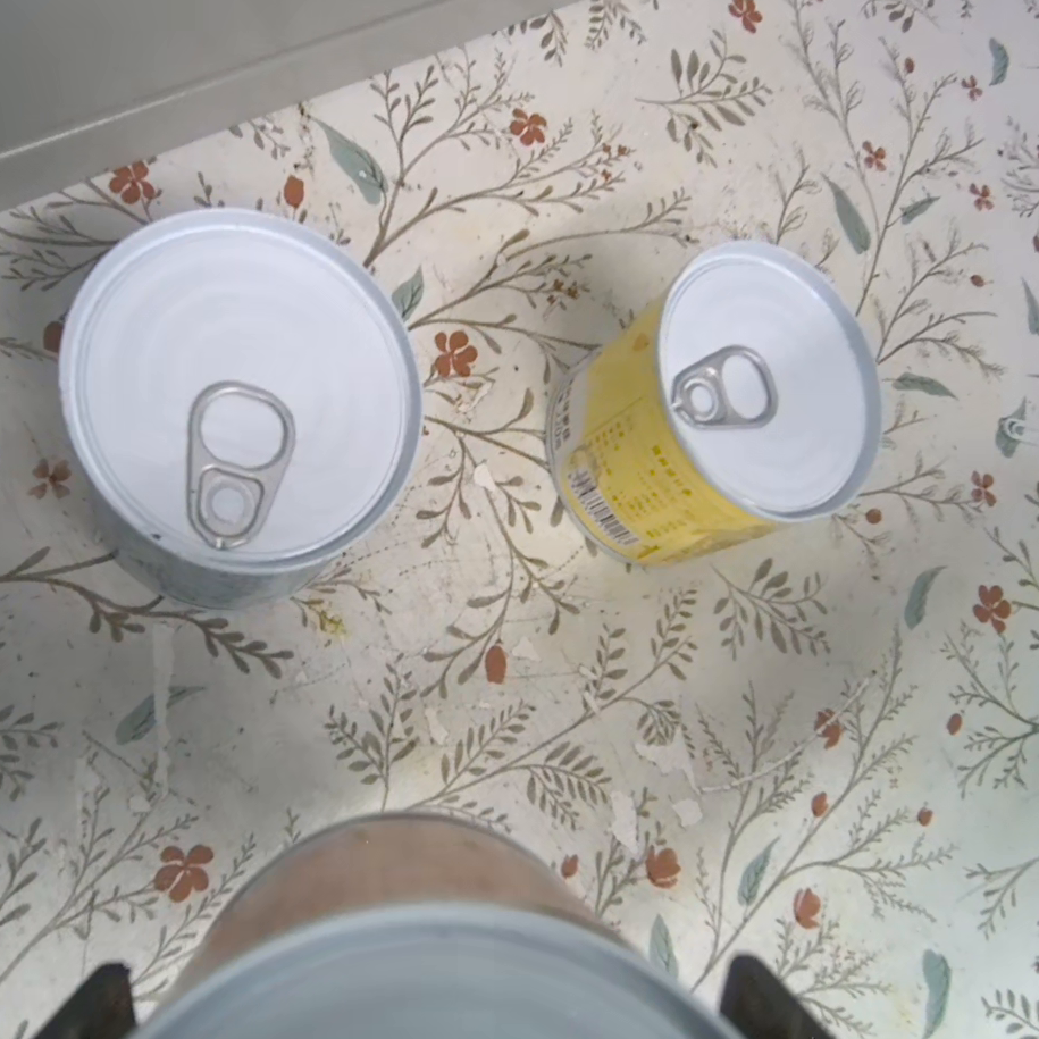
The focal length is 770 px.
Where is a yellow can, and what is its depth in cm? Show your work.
Pixel: (712, 432)
Opposite edges: (671, 286), (751, 537)
Size in pixels = √((751 - 671)² + (537 - 286)²) = 263 px
Physical size ≈ 6.6 cm
Depth = focal length × physical size / size in pixels = 770 × 6.6 / 263 = 19.3 cm
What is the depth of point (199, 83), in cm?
21.4
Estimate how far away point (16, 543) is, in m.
0.198
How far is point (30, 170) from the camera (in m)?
0.204
